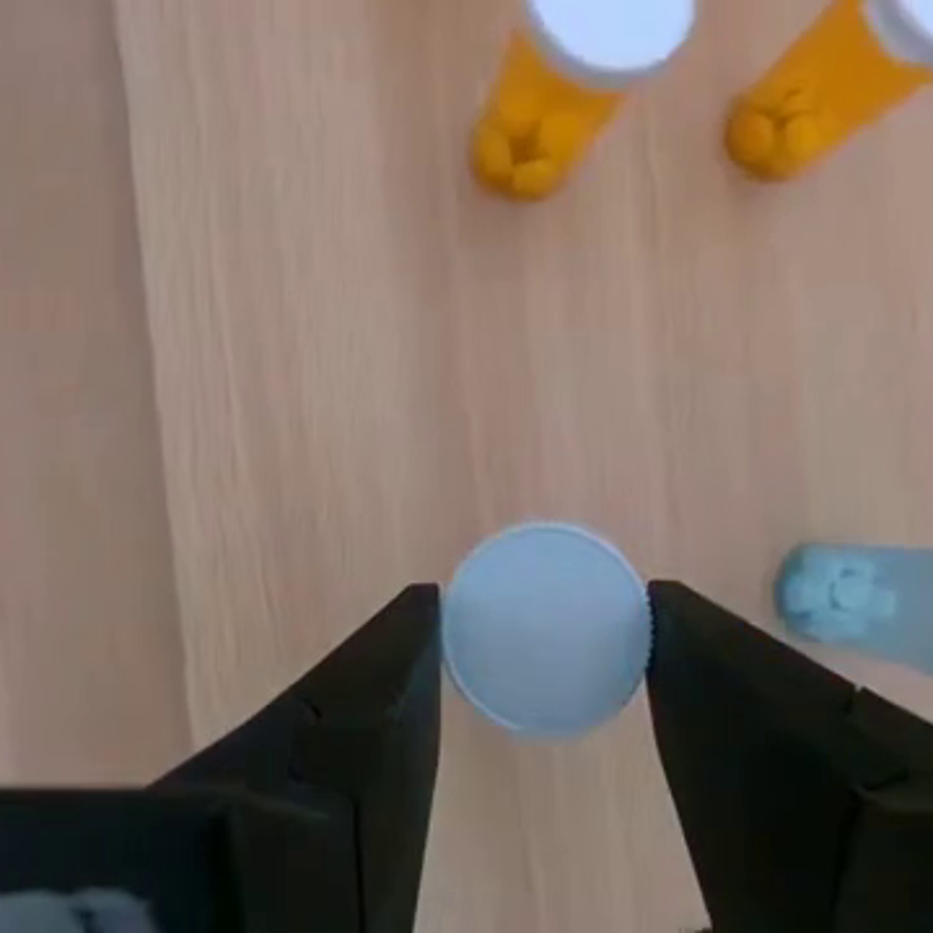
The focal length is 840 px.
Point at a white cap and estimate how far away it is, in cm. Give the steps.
Location: (542, 599)
Edge pixels: (545, 524), (545, 737)
Size in the image = 737 - 524 = 213 px
Actual size ≈ 2.6 cm
Distance = focal length * actual size / size in the image = 840 * 2.6 / 213 = 10.3 cm
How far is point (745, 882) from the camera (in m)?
0.075
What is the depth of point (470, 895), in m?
0.178
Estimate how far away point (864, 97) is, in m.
0.157
